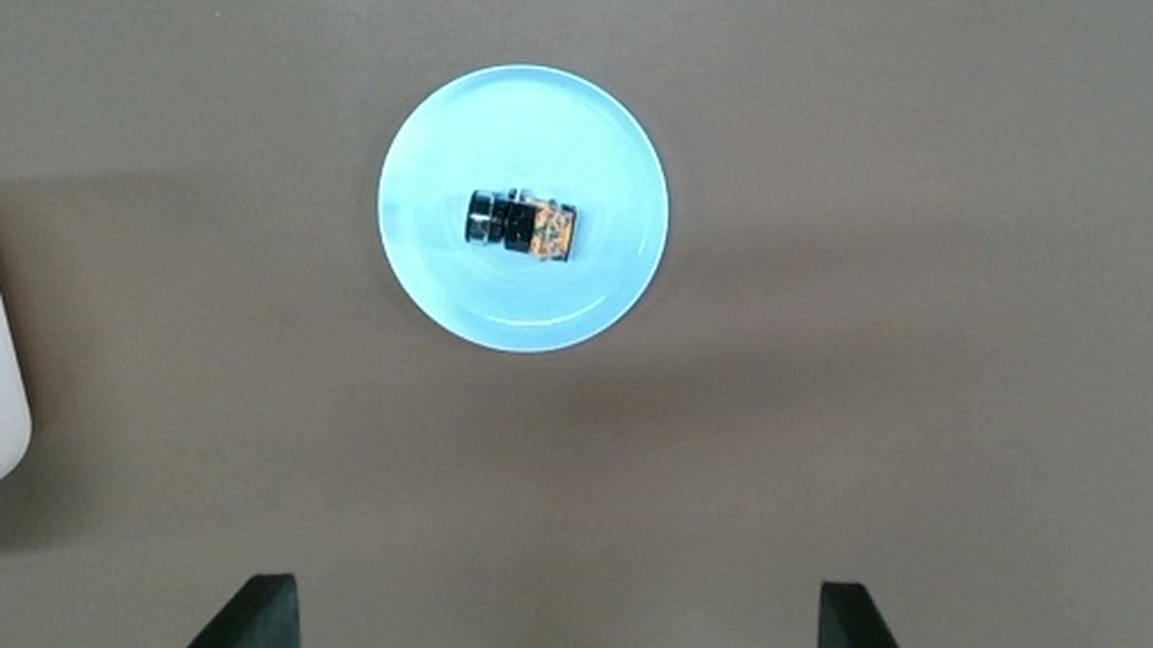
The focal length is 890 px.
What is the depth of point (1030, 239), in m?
0.592
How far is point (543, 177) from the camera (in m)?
0.577
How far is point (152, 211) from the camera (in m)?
0.579
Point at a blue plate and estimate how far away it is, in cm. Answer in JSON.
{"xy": [536, 129], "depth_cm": 56.9}
